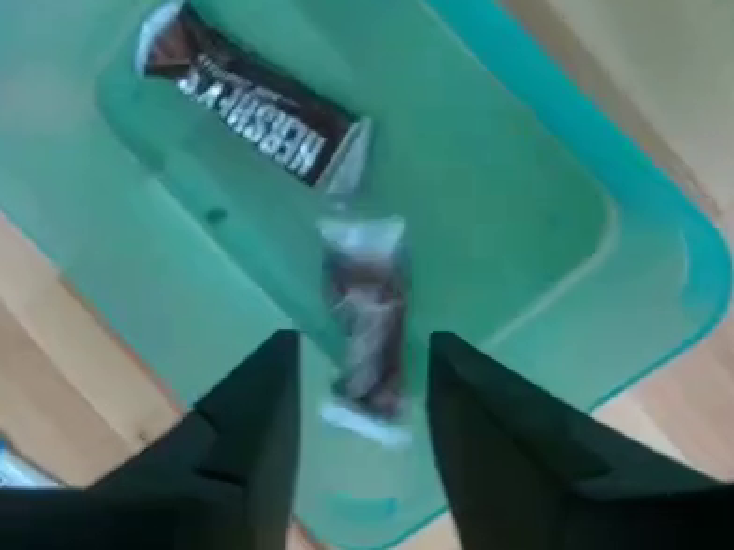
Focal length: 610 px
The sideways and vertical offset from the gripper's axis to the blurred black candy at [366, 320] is 5 millimeters right and 34 millimeters down.
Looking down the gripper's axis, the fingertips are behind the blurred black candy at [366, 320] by 87 millimeters.
